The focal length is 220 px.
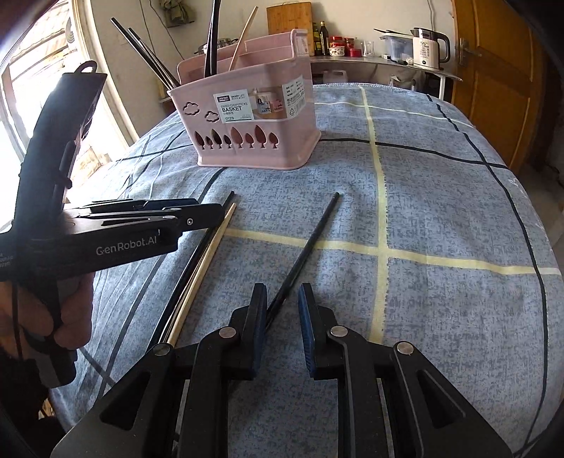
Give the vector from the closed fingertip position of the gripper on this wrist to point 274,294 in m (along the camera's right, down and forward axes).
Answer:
(-0.005, -0.001, 0.002)

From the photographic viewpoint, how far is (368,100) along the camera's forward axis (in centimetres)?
33.0

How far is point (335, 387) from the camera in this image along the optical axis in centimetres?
8.9

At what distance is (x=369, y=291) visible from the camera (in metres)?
0.119

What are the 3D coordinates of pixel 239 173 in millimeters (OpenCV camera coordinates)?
(-44, -67, 222)

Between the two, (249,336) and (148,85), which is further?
(148,85)

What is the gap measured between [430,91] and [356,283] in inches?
60.75

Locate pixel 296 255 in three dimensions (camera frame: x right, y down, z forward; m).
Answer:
(0.011, 0.013, 0.146)

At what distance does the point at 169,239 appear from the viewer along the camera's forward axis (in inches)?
4.00

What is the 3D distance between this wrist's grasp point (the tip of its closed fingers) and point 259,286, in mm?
18

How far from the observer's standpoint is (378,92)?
356 millimetres

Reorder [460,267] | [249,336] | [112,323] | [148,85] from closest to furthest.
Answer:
[249,336]
[460,267]
[112,323]
[148,85]

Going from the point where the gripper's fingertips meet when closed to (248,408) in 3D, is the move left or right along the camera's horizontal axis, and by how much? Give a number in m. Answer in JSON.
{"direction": "left", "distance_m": 0.018}

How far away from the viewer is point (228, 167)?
9.59 inches

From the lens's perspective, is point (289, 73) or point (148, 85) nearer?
point (289, 73)

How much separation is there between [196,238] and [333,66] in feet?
4.926

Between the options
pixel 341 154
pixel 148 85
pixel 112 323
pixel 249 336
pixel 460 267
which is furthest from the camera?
pixel 148 85

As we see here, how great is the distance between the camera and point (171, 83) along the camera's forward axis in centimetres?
17.6

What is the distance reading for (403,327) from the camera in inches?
3.97

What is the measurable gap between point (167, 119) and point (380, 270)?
2.144 feet

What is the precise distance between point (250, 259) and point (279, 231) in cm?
3.1

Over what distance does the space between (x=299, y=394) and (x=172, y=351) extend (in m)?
0.068

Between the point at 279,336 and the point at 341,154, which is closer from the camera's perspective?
the point at 279,336

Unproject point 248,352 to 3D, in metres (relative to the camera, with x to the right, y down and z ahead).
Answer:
(-0.012, 0.044, 0.074)

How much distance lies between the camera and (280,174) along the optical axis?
207mm

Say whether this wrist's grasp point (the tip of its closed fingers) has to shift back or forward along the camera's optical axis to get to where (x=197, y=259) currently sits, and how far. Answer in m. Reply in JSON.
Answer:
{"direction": "forward", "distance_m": 0.030}

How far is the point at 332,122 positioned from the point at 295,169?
124 millimetres
